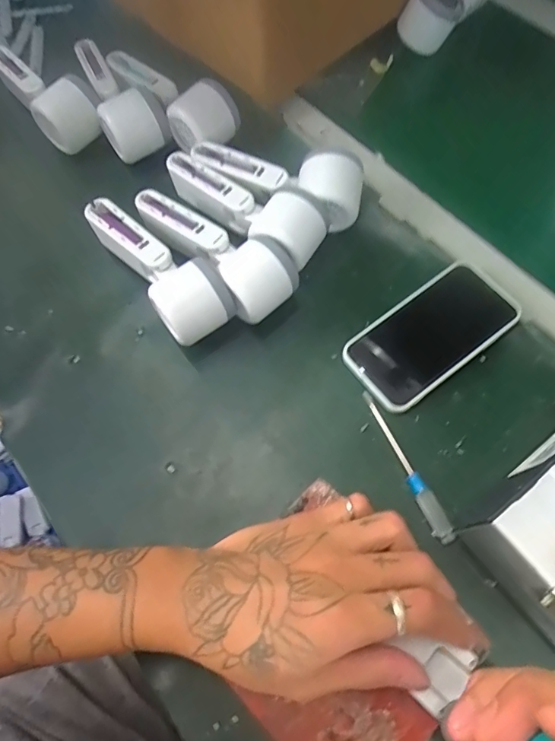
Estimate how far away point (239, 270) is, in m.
0.40
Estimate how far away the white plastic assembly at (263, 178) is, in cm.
45.7
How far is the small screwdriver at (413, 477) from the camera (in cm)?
36.8
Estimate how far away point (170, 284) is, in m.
0.40
